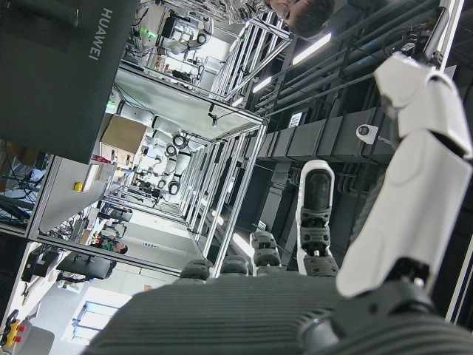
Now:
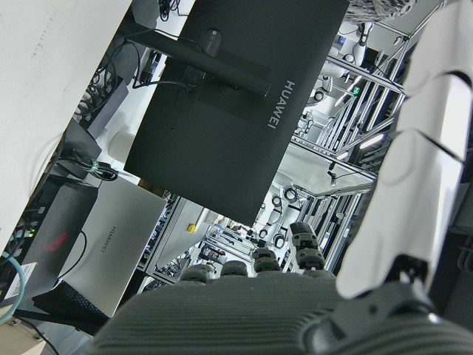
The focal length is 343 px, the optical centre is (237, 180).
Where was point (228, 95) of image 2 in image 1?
[40, 26]
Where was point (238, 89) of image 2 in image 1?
[50, 19]
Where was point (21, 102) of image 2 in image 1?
out of view
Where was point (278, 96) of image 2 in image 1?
[96, 25]
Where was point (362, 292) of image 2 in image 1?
on the gripper
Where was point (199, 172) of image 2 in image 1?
[21, 112]
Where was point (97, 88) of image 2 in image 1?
out of view
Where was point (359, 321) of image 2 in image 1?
on the gripper
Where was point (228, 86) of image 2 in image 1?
[38, 15]
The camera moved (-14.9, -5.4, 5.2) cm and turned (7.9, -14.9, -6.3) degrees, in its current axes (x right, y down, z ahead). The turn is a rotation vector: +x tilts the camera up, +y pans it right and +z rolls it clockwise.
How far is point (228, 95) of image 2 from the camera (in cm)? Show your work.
Match in image 1: (40, 26)
Lens distortion: small
Without the rotation = (40, 26) rotated by (-7.9, 14.9, 6.3) degrees = (164, 78)
Parallax in x = 164 − 228 = -64 px
Pixels from centre = 164 − 237 = -73 px
Depth = (focal length × move right − pixels from centre × move ahead) / parallax = (343 × (-14.9) − (-73) × 5.2) / (-64) = (-5110.7 − (-379.6)) / (-64) = -4731.1 / (-64) = 73.9 cm
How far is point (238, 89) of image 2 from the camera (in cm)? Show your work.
Match in image 1: (50, 19)
Lens distortion: small
Without the rotation = (50, 19) rotated by (-7.9, 14.9, 6.3) degrees = (173, 73)
Parallax in x = 173 − 238 = -65 px
Pixels from centre = 173 − 237 = -64 px
Depth = (focal length × move right − pixels from centre × move ahead) / parallax = (343 × (-14.9) − (-64) × 5.2) / (-65) = (-5110.7 − (-332.8)) / (-65) = -4777.9 / (-65) = 73.5 cm
